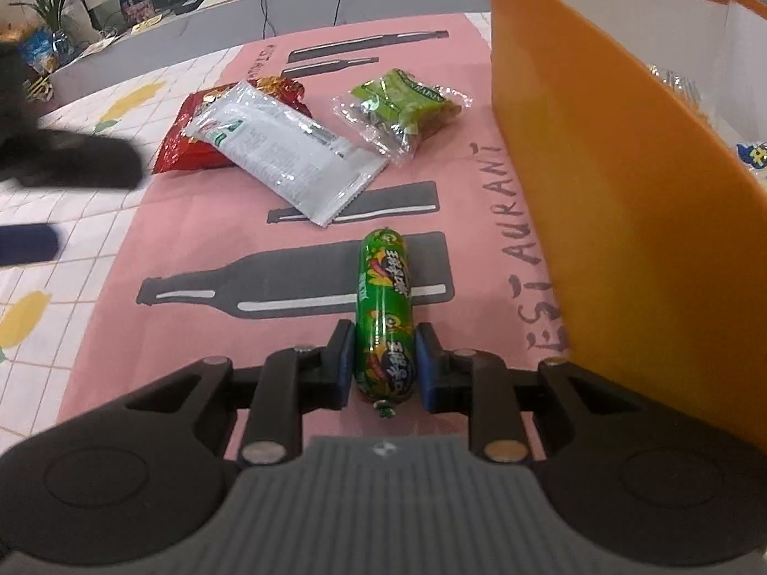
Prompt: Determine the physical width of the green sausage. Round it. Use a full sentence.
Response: Side to side, the width of the green sausage is about 2 centimetres.

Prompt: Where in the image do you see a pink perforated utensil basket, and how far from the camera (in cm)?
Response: I can't see the pink perforated utensil basket here.

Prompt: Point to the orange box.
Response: (613, 173)

